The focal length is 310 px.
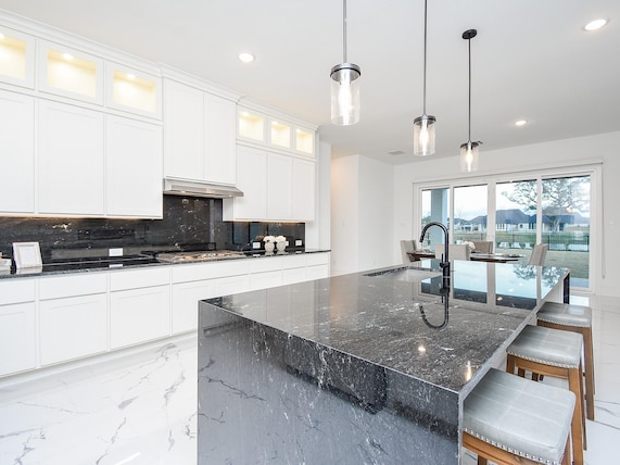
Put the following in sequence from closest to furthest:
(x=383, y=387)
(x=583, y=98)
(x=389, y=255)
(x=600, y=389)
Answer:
(x=383, y=387) < (x=600, y=389) < (x=583, y=98) < (x=389, y=255)

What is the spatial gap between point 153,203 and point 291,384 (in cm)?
282

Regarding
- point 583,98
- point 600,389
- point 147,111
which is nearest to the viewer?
point 600,389

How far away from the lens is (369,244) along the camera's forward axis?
7061 mm

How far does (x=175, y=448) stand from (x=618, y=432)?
8.05ft

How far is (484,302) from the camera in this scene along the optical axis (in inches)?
53.1

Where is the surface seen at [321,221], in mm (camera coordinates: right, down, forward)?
(218, -202, 5564)

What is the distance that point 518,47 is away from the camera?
2780 mm

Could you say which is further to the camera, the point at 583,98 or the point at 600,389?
the point at 583,98

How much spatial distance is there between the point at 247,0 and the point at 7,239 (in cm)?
273

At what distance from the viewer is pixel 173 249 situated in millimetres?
3650

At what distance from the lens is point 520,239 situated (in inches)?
248

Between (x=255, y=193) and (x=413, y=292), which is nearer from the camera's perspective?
(x=413, y=292)

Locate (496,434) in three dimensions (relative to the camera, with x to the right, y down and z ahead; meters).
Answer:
(0.51, 0.55, 0.85)

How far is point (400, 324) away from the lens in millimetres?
1044

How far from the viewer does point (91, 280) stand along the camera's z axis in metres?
2.56

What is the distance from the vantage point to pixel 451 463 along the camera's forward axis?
2.12 feet

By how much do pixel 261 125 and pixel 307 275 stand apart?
2147 millimetres

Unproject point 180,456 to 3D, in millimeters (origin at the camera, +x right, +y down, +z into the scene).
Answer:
(-651, 1133, 1595)

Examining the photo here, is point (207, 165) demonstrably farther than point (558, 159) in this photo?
No

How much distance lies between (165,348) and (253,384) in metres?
2.33

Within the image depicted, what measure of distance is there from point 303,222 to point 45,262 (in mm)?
3197

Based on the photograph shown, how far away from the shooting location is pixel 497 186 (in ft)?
21.5
